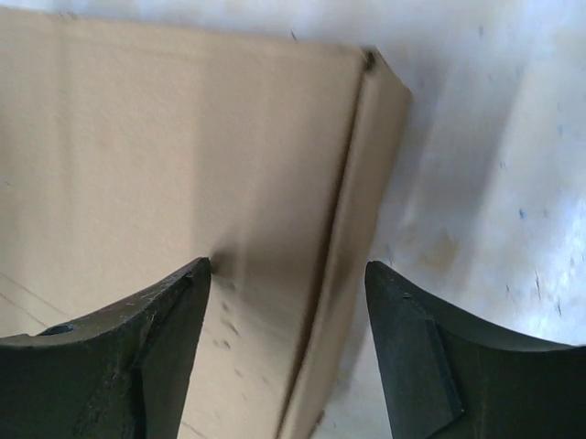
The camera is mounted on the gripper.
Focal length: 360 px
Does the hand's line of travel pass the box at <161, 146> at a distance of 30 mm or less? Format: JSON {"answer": false}
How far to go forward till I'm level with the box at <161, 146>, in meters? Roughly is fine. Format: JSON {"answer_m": 0.04}
